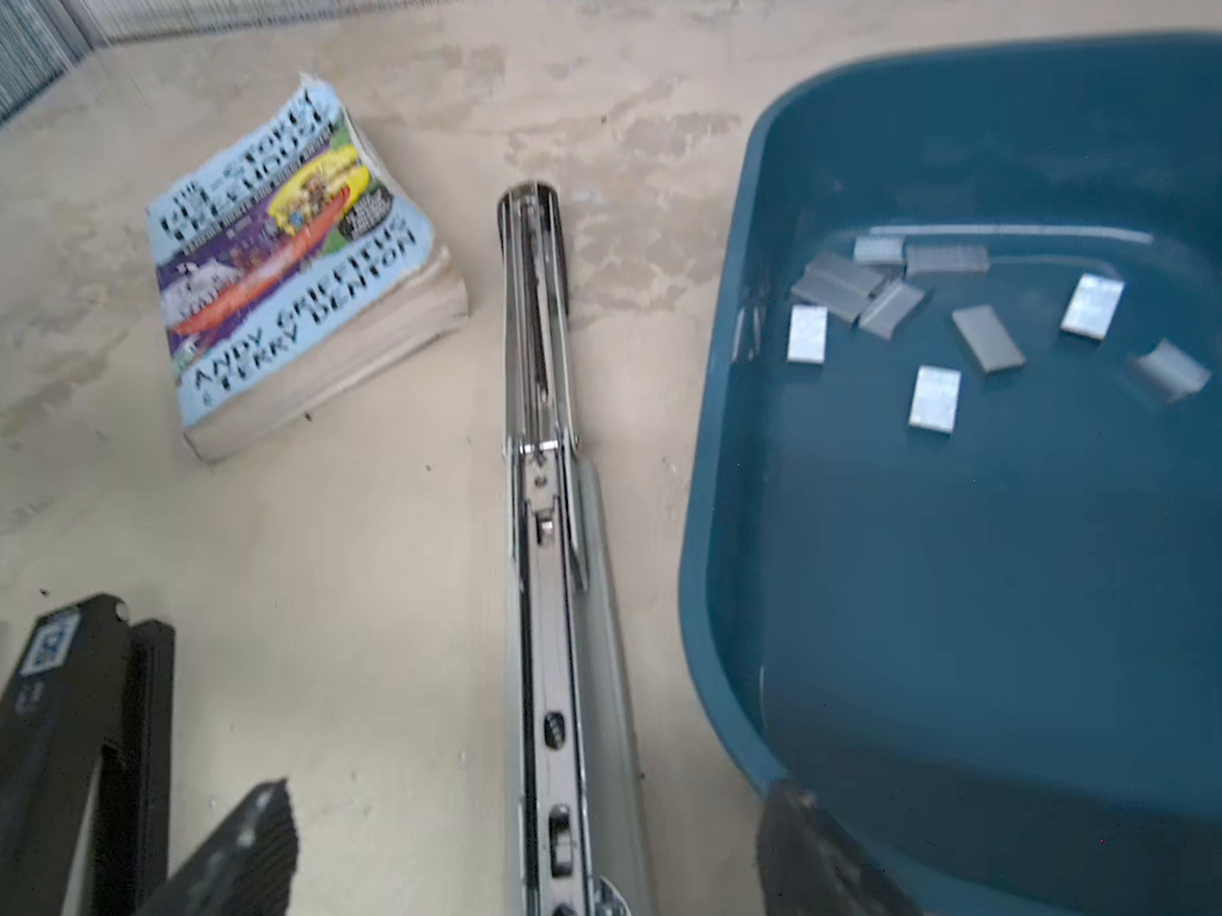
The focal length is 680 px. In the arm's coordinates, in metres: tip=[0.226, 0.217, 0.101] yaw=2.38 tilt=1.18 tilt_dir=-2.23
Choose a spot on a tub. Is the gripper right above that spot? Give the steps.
Tub: at (1035, 683)
Spot straight below the gripper: (590, 906)
Offset right in the picture ≈ 0.114 m
Offset up in the picture ≈ 0.044 m
Picture right, in the arm's axes = (cos(yaw), sin(yaw)) = (cos(2.38), sin(2.38)) = (-0.724, 0.690)
Picture up, in the arm's axes = (-sin(yaw), cos(yaw)) = (-0.690, -0.724)
Move = offset right · picture right + offset up · picture up = 0.114 · (-0.724, 0.690) + 0.044 · (-0.690, -0.724) = (-0.113, 0.047) m
Goal = tip + move = (0.226, 0.217) + (-0.113, 0.047) = (0.113, 0.264) m
Length of the move = √((-0.113)² + 0.047²) = 0.122 m
Lined up (within 0.02 m)? 0.122 ≥ 0.02, so no
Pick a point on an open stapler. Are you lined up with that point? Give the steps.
Open stapler: at (554, 683)
Spot straight below the gripper: (590, 906)
Offset right in the picture ≈ -0.006 m
Offset up in the picture ≈ 0.045 m
Picture right, in the arm's axes = (cos(yaw), sin(yaw)) = (cos(2.38), sin(2.38)) = (-0.724, 0.690)
Picture up, in the arm's axes = (-sin(yaw), cos(yaw)) = (-0.690, -0.724)
Move = offset right · picture right + offset up · picture up = -0.006 · (-0.724, 0.690) + 0.045 · (-0.690, -0.724) = (-0.027, -0.037) m
Goal = tip + move = (0.226, 0.217) + (-0.027, -0.037) = (0.199, 0.180) m
Length of the move = √((-0.027)² + (-0.037)²) = 0.046 m
Lined up (within 0.02 m)? 0.046 ≥ 0.02, so no
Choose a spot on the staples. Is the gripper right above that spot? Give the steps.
Staples: at (987, 337)
Spot straight below the gripper: (590, 906)
Offset right in the picture ≈ 0.144 m
Offset up in the picture ≈ 0.151 m
Picture right, in the arm's axes = (cos(yaw), sin(yaw)) = (cos(2.38), sin(2.38)) = (-0.724, 0.690)
Picture up, in the arm's axes = (-sin(yaw), cos(yaw)) = (-0.690, -0.724)
Move = offset right · picture right + offset up · picture up = 0.144 · (-0.724, 0.690) + 0.151 · (-0.690, -0.724) = (-0.208, -0.010) m
Goal = tip + move = (0.226, 0.217) + (-0.208, -0.010) = (0.018, 0.207) m
Length of the move = √((-0.208)² + (-0.010)²) = 0.208 m
Lined up (within 0.02 m)? 0.208 ≥ 0.02, so no
